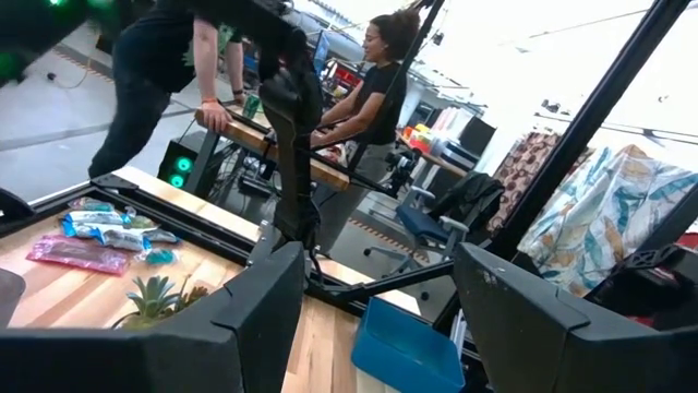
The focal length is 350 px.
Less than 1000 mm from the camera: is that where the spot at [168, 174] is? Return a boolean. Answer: False
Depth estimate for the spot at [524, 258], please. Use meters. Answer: The depth is 2.972 m.
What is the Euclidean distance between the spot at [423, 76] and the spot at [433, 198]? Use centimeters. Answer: 200.4 cm
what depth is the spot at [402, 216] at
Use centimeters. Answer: The depth is 315.0 cm.
